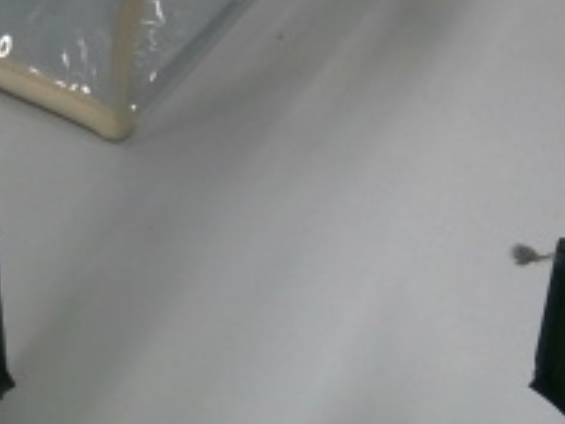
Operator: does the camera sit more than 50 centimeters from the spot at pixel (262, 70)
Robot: No.
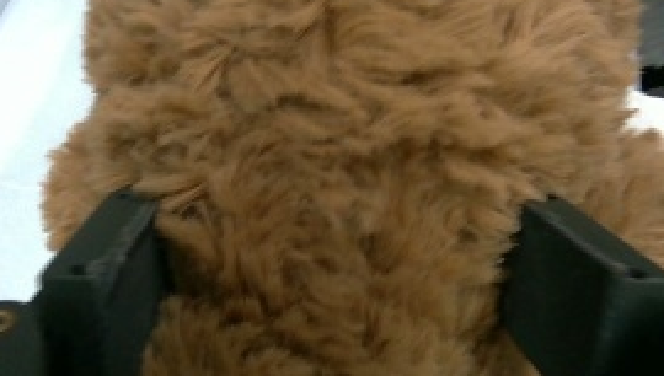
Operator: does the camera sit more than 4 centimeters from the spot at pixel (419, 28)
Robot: Yes.
